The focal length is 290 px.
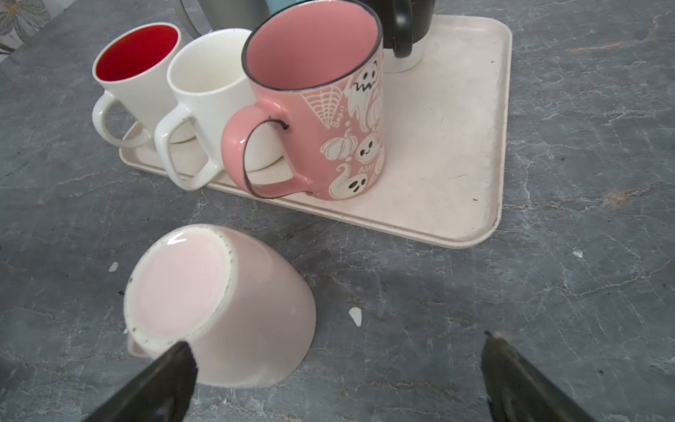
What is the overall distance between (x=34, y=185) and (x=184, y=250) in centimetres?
32.8

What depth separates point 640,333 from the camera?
0.183 m

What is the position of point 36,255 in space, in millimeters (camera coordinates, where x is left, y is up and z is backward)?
(288, -40, -281)

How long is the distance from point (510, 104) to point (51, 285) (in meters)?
0.451

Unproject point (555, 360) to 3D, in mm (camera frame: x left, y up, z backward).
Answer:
(-134, -86, -184)

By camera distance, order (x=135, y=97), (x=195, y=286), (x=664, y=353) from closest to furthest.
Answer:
(x=195, y=286)
(x=664, y=353)
(x=135, y=97)

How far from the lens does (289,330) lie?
6.84 inches

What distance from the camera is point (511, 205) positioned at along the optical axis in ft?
0.758

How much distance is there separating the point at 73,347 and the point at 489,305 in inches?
12.47

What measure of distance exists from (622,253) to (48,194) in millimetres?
529

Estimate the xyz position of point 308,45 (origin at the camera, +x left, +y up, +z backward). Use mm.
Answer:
(20, 112, -202)

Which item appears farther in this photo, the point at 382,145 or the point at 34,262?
the point at 34,262

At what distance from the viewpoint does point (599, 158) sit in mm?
237

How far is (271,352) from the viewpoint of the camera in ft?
0.537

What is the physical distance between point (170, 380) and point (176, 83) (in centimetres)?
21.2

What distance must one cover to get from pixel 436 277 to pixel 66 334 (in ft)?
0.977

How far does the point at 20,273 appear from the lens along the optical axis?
0.898 ft

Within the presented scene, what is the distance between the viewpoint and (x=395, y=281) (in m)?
0.219

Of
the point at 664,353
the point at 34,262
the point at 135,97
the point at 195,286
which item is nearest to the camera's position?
the point at 195,286

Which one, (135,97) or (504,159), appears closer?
(504,159)

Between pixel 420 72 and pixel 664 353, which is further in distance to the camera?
pixel 420 72

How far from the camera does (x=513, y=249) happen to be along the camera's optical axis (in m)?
0.216

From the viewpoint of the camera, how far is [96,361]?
22.7 cm
